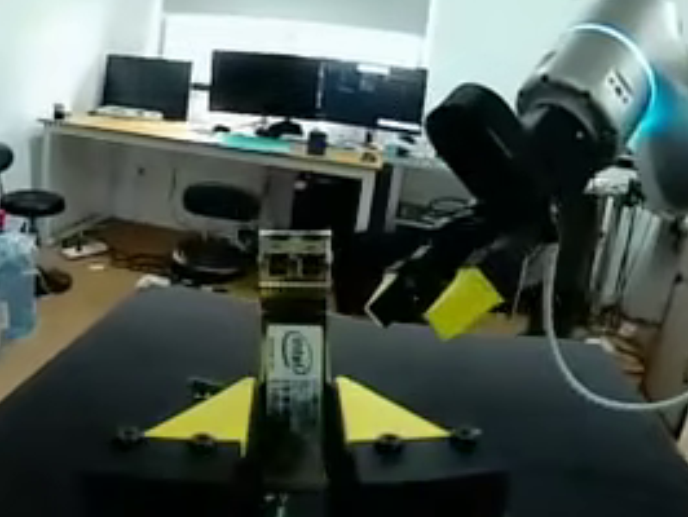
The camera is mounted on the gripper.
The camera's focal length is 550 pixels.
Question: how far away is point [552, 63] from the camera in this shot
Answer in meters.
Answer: 0.38

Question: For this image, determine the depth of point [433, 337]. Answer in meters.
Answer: 0.73

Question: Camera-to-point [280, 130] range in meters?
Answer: 2.84

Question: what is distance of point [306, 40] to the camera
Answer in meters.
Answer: 2.93

